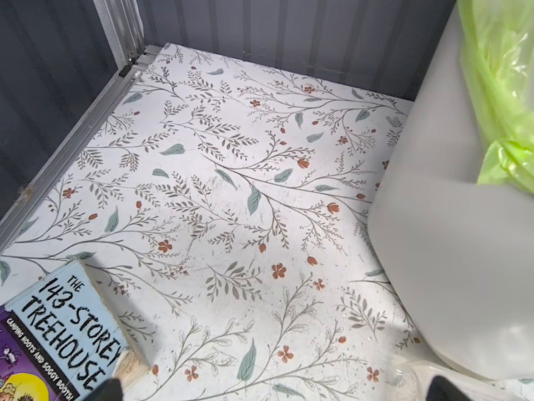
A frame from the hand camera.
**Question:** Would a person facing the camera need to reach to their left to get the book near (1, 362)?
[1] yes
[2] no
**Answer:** [2] no

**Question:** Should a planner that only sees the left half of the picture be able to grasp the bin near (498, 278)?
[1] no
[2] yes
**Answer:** [1] no

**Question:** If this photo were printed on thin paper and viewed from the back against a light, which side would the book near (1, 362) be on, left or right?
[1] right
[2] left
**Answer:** [1] right

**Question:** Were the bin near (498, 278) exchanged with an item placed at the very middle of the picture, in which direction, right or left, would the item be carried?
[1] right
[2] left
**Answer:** [1] right

